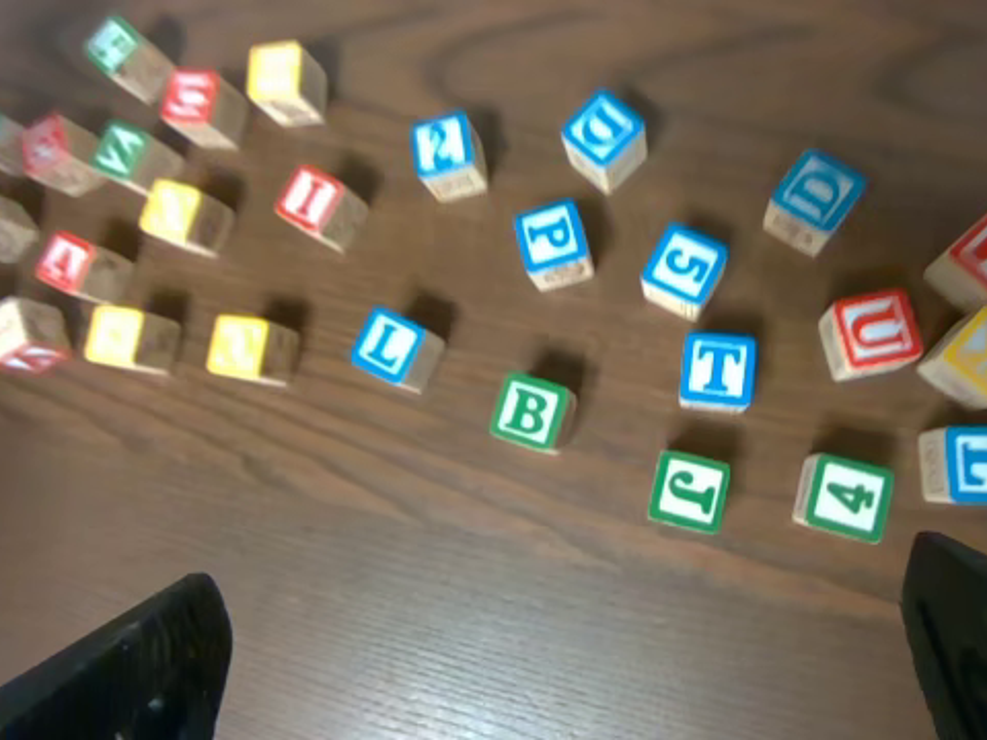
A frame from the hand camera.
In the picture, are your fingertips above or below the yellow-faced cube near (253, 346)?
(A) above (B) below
B
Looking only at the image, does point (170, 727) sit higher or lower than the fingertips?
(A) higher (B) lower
B
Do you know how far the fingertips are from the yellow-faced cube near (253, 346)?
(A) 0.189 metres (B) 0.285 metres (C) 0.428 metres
B
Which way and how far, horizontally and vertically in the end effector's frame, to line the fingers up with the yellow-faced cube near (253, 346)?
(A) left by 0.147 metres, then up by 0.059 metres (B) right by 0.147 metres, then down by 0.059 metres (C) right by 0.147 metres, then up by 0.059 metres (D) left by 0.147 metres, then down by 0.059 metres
D
